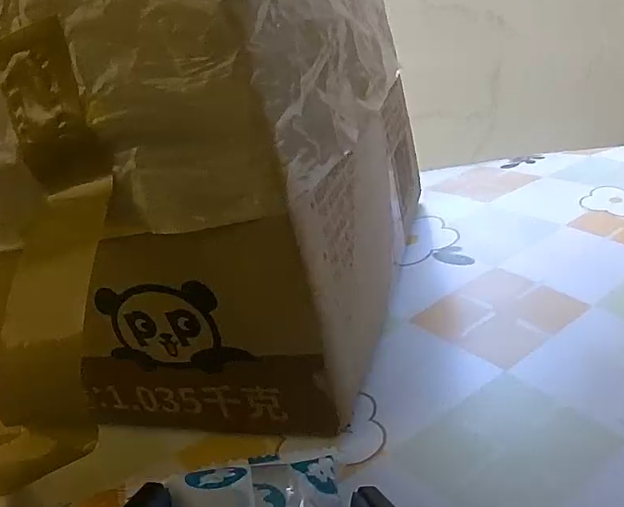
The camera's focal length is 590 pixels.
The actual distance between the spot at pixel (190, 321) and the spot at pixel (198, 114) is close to 7.0 cm.
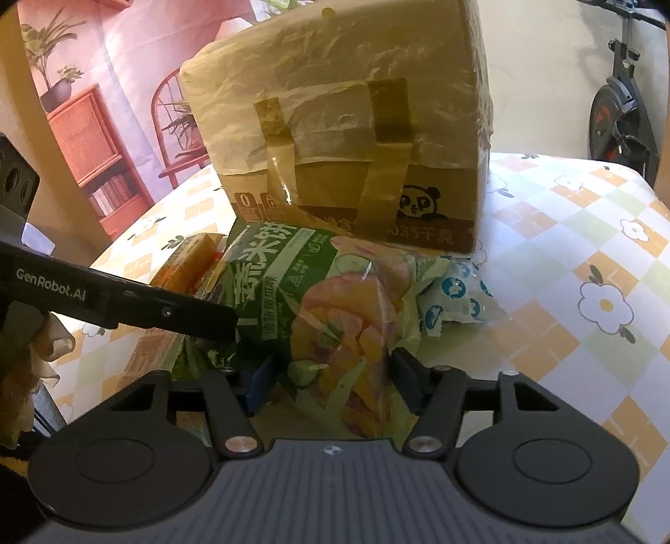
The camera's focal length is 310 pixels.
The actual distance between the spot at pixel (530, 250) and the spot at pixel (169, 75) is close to 117.6 cm.
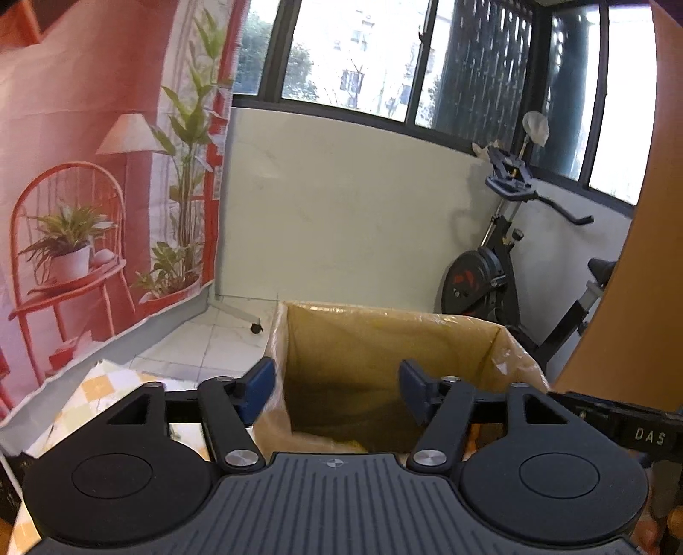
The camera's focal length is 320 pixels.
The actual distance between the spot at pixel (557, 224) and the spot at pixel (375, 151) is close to 96.2 cm.
